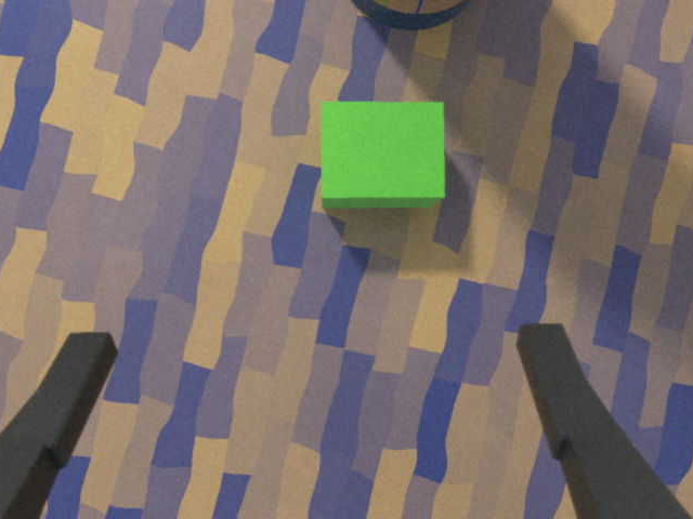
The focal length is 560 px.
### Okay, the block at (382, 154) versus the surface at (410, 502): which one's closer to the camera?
the block at (382, 154)

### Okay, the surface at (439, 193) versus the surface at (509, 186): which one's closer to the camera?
the surface at (439, 193)

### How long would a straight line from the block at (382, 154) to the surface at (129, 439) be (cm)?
about 14.9 cm

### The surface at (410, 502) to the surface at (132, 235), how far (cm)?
about 15.6 cm

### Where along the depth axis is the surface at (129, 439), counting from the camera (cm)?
about 22.4 cm

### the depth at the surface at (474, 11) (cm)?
about 23.3 cm

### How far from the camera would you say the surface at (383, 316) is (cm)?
about 22.8 cm

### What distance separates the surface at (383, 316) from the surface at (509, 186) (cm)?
about 7.5 cm

